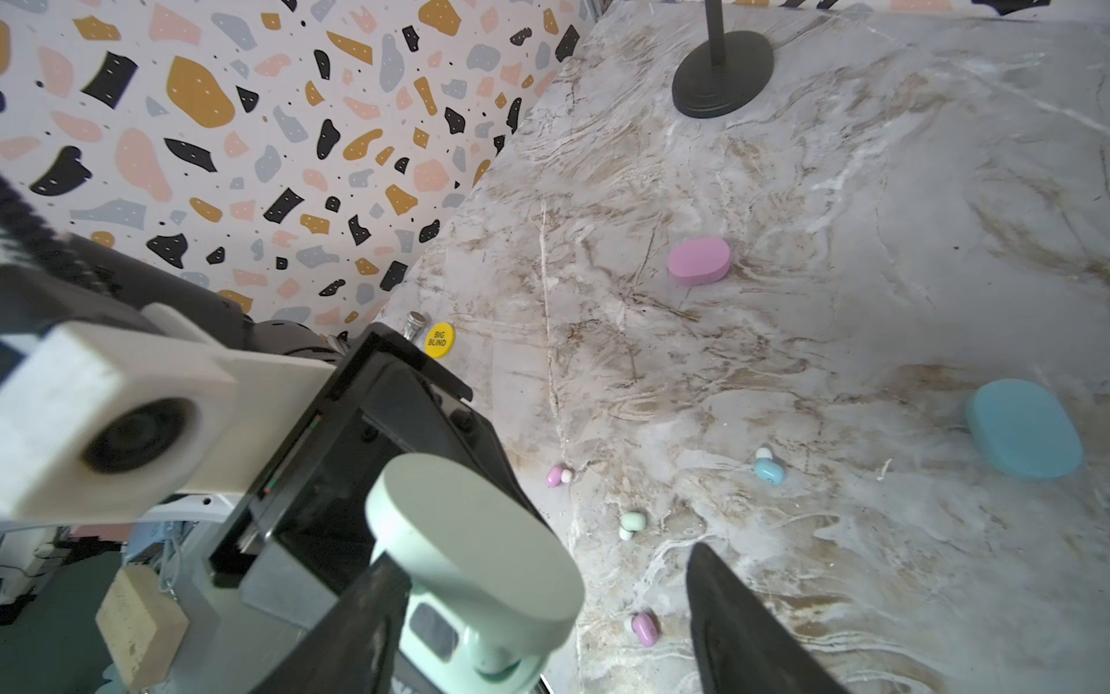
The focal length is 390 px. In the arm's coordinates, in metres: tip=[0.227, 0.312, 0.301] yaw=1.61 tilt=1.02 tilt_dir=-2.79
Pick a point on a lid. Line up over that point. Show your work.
Lid: at (481, 541)
Spot straight below the gripper: (549, 566)
Gap right in the image ≈ -0.011 m
Gap up in the image ≈ 0.004 m
Image right, in the arm's axes = (cos(yaw), sin(yaw)) = (cos(1.61), sin(1.61)) = (-0.039, 0.999)
Image up, in the arm's axes = (-sin(yaw), cos(yaw)) = (-0.999, -0.039)
Move = gap right × image right + gap up × image up = -0.011 × (-0.039, 0.999) + 0.004 × (-0.999, -0.039) = (-0.004, -0.011) m
Goal = tip + move = (0.227, 0.312) + (-0.004, -0.011) = (0.223, 0.301) m
Distance to move = √((-0.004)² + (-0.011)²) = 0.012 m
Lined up already (within 0.02 m)? 0.012 < 0.02, so yes
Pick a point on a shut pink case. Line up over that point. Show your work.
Shut pink case: at (699, 258)
Spot straight below the gripper: (549, 566)
Gap right in the image ≈ 0.042 m
Gap up in the image ≈ 0.254 m
Image right, in the arm's axes = (cos(yaw), sin(yaw)) = (cos(1.61), sin(1.61)) = (-0.039, 0.999)
Image up, in the arm's axes = (-sin(yaw), cos(yaw)) = (-0.999, -0.039)
Move = gap right × image right + gap up × image up = 0.042 × (-0.039, 0.999) + 0.254 × (-0.999, -0.039) = (-0.255, 0.032) m
Goal = tip + move = (0.227, 0.312) + (-0.255, 0.032) = (-0.028, 0.344) m
Distance to move = √((-0.255)² + 0.032²) = 0.257 m
Lined up already (within 0.02 m)? 0.257 ≥ 0.02, so no
